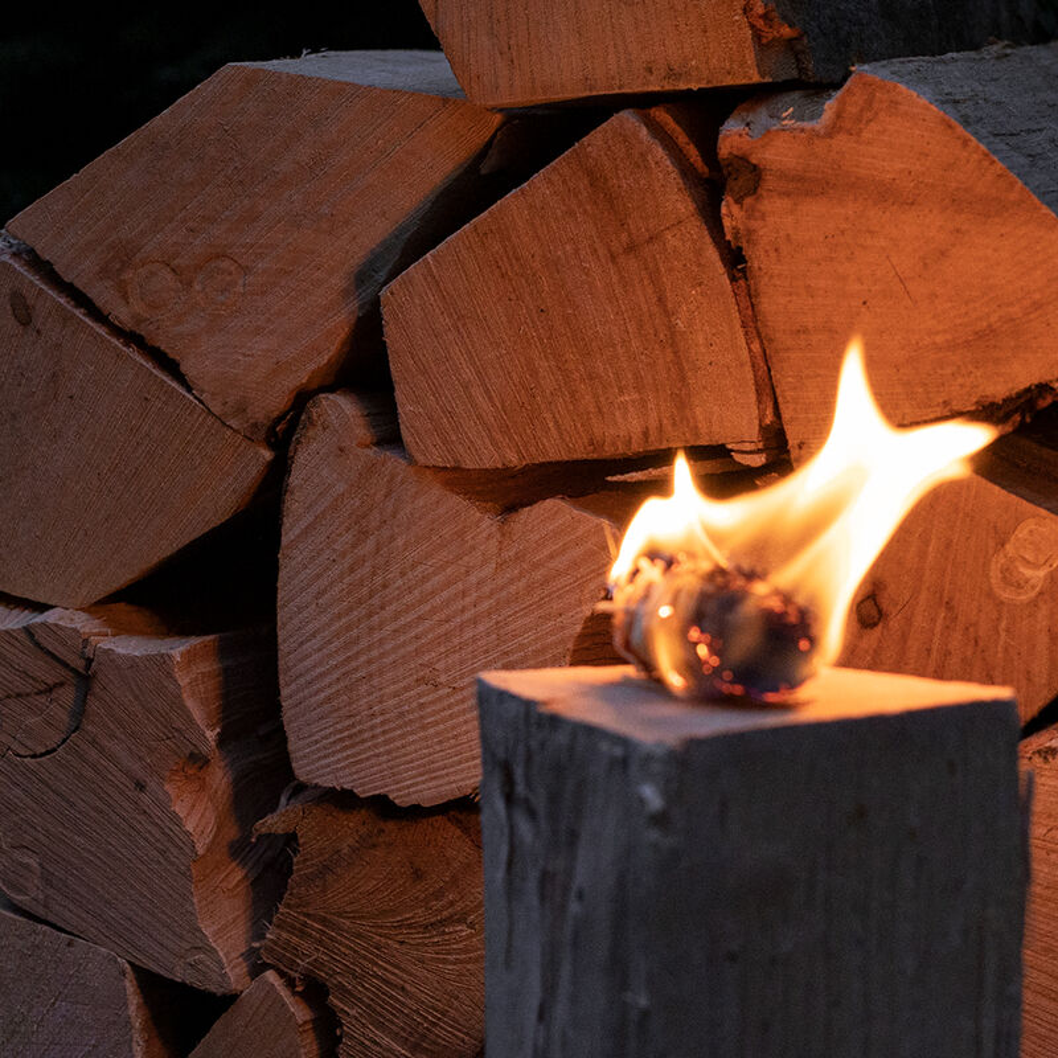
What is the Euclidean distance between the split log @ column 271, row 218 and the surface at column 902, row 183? 20.5 centimetres
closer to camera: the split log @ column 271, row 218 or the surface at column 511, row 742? the surface at column 511, row 742
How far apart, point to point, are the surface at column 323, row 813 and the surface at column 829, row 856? 29.9 centimetres
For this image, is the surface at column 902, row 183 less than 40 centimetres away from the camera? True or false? false
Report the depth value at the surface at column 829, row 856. 37.4 centimetres
